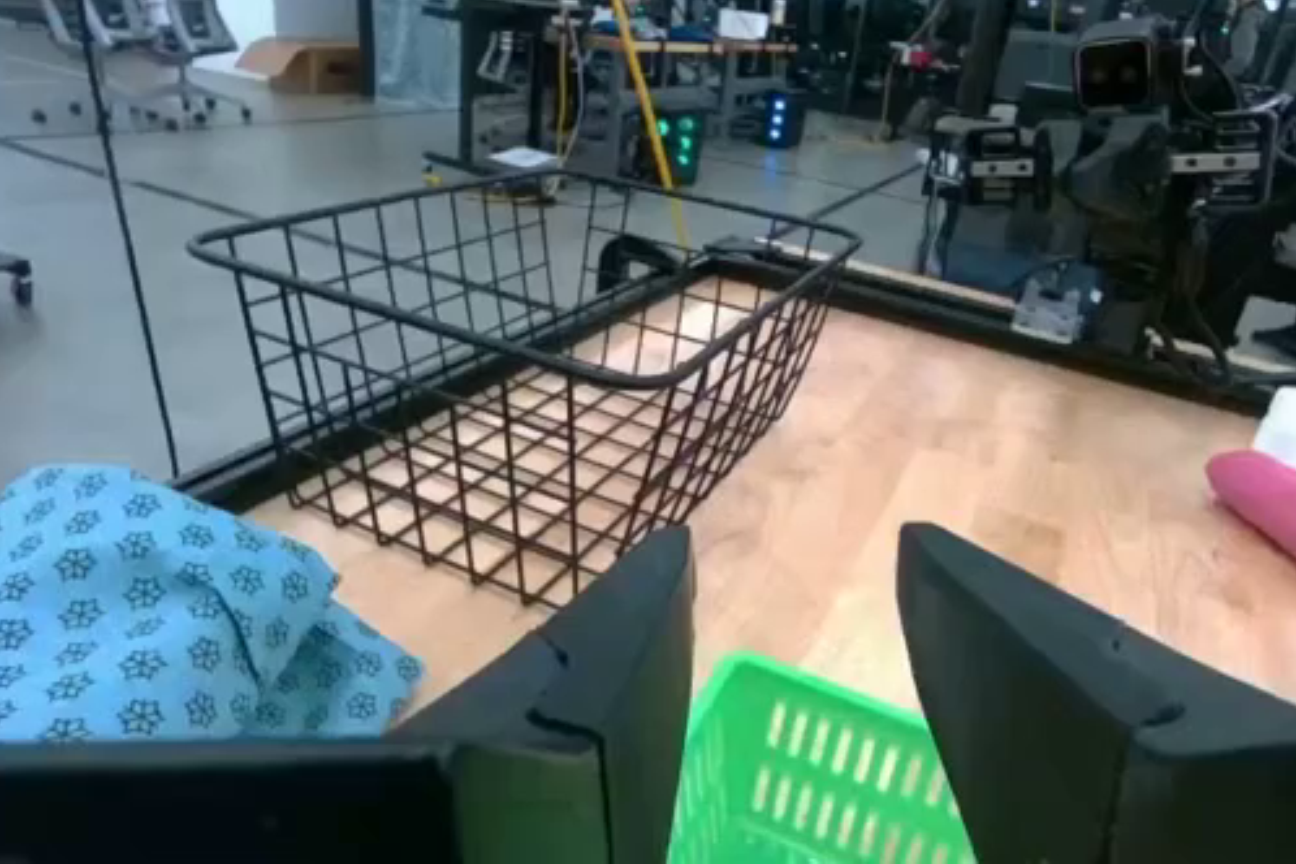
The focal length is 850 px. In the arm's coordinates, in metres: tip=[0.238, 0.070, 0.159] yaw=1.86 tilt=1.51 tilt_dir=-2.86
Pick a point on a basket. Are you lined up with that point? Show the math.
Basket: pixel (813, 784)
Spot straight below the gripper: below the picture
Gap right in the picture: about 0.039 m
Gap up in the picture: about 0.100 m
Picture right, in the arm's axes = (cos(yaw), sin(yaw)) = (cos(1.86), sin(1.86)) = (-0.285, 0.958)
Picture up, in the arm's axes = (-sin(yaw), cos(yaw)) = (-0.958, -0.285)
Move = gap right * picture right + gap up * picture up = 0.039 * (-0.285, 0.958) + 0.100 * (-0.958, -0.285) = (-0.107, 0.009) m
New position = tip + move = (0.238, 0.070) + (-0.107, 0.009) = (0.131, 0.079) m
Distance to move = sqrt((-0.107)^2 + 0.009^2) = 0.107 m
Lined up (within 0.02 m)? 0.107 >= 0.02, so no
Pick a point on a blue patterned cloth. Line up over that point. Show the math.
Blue patterned cloth: pixel (102, 615)
Spot straight below the gripper: below the picture
Gap right in the picture: about -0.166 m
Gap up in the picture: about 0.094 m
Picture right, in the arm's axes = (cos(yaw), sin(yaw)) = (cos(1.86), sin(1.86)) = (-0.285, 0.958)
Picture up, in the arm's axes = (-sin(yaw), cos(yaw)) = (-0.958, -0.285)
Move = gap right * picture right + gap up * picture up = -0.166 * (-0.285, 0.958) + 0.094 * (-0.958, -0.285) = (-0.043, -0.186) m
New position = tip + move = (0.238, 0.070) + (-0.043, -0.186) = (0.195, -0.116) m
Distance to move = sqrt((-0.043)^2 + (-0.186)^2) = 0.191 m
Lined up to begin with (within 0.02 m)? 0.191 >= 0.02, so no
